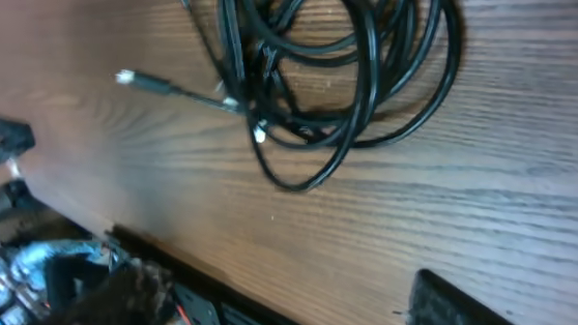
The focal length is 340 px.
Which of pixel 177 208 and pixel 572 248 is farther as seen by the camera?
pixel 177 208

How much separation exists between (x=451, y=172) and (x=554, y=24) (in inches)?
2.95

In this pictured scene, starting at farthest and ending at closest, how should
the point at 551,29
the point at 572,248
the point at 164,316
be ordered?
the point at 164,316 > the point at 572,248 > the point at 551,29

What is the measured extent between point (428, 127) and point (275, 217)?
0.14 metres

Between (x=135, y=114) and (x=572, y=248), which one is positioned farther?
(x=135, y=114)

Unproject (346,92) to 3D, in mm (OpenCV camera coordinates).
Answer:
(32, -38, 185)

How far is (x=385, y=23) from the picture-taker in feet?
0.50

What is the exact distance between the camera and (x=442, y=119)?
0.530 feet

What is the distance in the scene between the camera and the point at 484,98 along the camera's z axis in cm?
14.7

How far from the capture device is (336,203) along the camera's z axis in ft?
0.74

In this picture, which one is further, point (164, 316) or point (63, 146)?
point (63, 146)

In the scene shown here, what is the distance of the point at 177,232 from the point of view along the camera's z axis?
15.16 inches

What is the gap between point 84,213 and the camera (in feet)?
1.88

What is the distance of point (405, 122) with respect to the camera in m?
0.17

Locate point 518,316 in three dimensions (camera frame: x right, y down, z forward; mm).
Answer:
(126, 85, 183)

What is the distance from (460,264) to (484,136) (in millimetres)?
79

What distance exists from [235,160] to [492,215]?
17.7 centimetres

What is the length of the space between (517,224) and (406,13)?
11.3 centimetres

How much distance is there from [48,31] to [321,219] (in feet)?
1.17

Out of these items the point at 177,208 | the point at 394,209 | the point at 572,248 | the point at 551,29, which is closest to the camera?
the point at 551,29

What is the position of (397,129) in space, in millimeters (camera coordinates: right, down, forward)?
(57, -17, 178)

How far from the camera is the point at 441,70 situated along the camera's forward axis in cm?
15.2

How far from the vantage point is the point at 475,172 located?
0.16 meters
